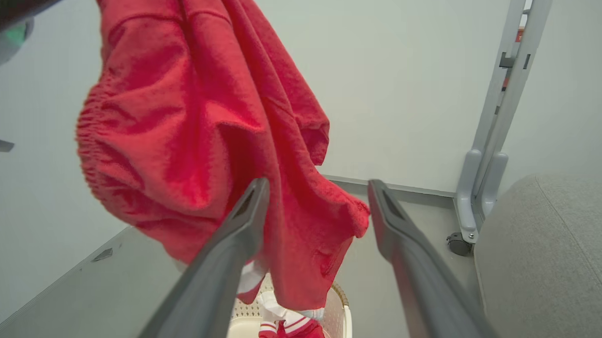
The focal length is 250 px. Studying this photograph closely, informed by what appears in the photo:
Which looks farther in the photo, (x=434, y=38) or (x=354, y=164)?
(x=354, y=164)

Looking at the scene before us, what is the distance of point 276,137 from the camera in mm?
136

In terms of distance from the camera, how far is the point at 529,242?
345mm

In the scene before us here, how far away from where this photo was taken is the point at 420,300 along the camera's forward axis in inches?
2.42

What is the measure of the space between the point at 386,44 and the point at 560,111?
0.466 metres

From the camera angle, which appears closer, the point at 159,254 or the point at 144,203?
the point at 144,203

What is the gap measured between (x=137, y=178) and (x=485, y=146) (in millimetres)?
834

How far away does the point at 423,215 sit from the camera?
80.9 centimetres

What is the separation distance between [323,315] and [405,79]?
0.621 metres

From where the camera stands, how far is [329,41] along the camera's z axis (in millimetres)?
704

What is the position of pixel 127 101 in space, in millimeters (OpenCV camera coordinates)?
(-69, -27, 98)

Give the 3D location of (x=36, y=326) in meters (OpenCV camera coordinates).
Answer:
(-0.653, 0.389, 0.594)

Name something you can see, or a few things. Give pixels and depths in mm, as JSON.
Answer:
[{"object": "basket", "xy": [340, 307], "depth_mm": 437}]

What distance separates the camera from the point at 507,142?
25.79 inches

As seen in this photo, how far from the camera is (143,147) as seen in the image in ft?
0.329

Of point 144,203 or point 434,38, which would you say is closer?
point 144,203

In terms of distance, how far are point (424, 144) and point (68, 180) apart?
37.31 inches

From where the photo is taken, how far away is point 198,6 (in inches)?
4.20
